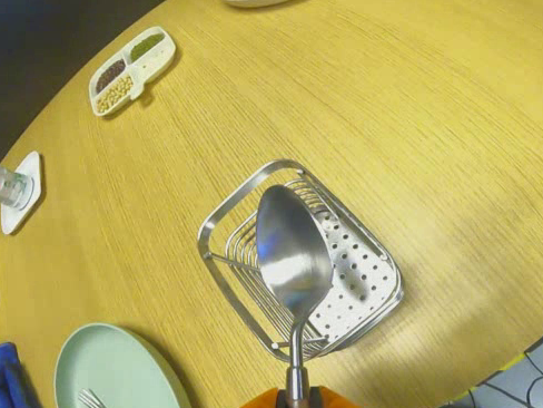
The white coaster @ <27, 194> and the pale green plate @ <137, 370>: which is further from the camera? -> the white coaster
What distance separates the wooden tabletop @ <426, 114> from the camera? -> roughly 10.9 inches
What's the distance from my viewpoint to the divided white dish @ <131, 68>? -> roughly 18.8 inches
Say how far the divided white dish @ <131, 68> is from the white coaster @ <27, 194>. -> roughly 11.2 inches
How much further from the lens than point <472, 71> is point <144, 193>? -> roughly 4.2 inches
point <188, 402> further than 20 inches from cam -> no
